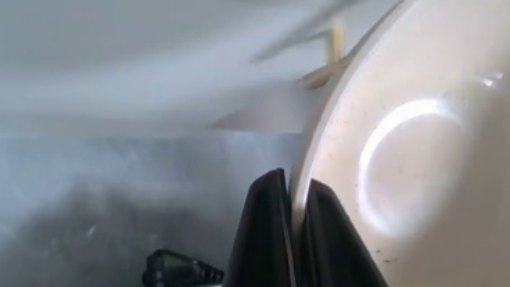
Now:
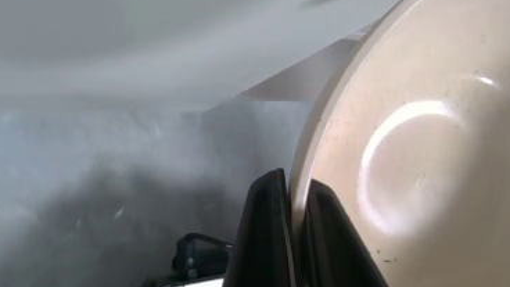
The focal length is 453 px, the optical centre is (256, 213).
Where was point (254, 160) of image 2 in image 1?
[223, 186]
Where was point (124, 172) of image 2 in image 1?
[100, 194]
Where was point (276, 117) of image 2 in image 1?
[244, 146]
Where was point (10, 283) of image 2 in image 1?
out of view
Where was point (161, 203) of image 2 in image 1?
[134, 223]
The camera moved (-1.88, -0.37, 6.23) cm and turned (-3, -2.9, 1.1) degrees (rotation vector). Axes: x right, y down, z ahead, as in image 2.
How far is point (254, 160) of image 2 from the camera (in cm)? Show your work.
Same point in image 1: (223, 186)
Lens distortion: small
With the camera's turn undone = (223, 186) rotated by (3, 2.9, -1.1) degrees = (245, 163)
Disparity in x = 245 - 254 = -9 px, too small to triangulate
Estimated depth ≈ 81.7 cm
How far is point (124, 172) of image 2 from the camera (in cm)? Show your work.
Same point in image 1: (100, 194)
Lens distortion: small
With the camera's turn undone = (100, 194) rotated by (3, 2.9, -1.1) degrees = (124, 173)
Disparity in y = 173 - 172 = 1 px, too small to triangulate
Estimated depth ≈ 72.3 cm
